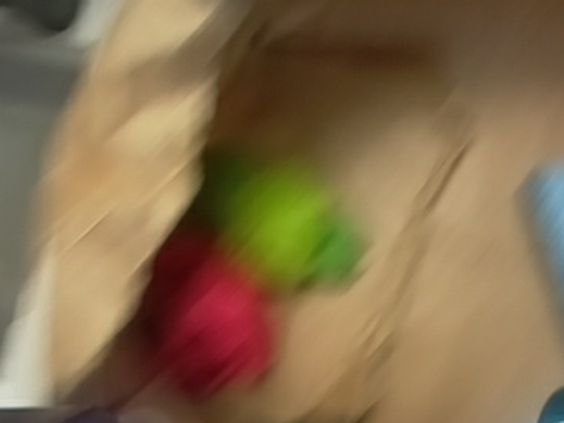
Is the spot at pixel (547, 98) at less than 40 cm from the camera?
yes

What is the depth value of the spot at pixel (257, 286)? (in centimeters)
roughly 19.6 cm

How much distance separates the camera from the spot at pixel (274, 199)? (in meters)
roughly 0.195 m

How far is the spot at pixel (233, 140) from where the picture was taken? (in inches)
roughly 9.0 in

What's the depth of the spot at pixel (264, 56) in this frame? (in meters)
roughly 0.232 m

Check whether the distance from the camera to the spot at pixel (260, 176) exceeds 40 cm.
no

